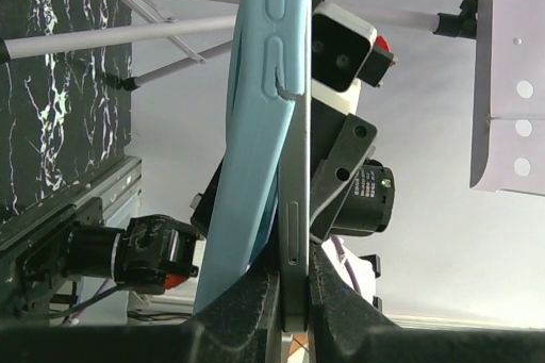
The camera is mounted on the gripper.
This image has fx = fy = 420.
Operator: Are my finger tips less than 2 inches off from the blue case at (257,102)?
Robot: No.
